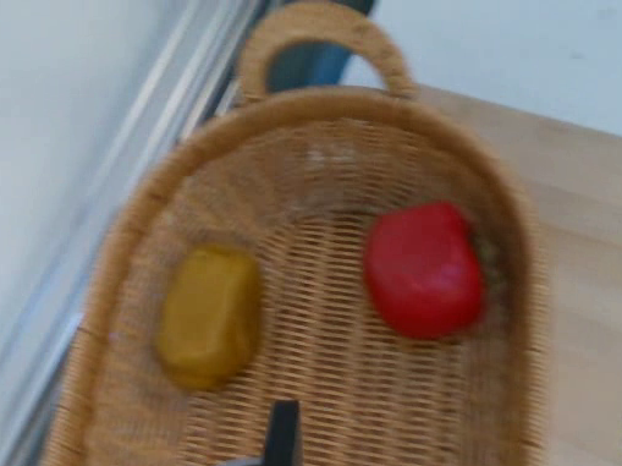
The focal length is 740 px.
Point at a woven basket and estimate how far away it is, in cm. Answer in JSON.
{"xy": [423, 431], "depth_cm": 42.5}
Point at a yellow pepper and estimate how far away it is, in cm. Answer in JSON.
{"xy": [210, 318], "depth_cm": 43.4}
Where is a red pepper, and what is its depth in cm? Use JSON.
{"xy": [423, 272], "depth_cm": 38.8}
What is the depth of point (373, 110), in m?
0.446
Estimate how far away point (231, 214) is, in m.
0.497
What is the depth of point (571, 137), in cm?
46.7
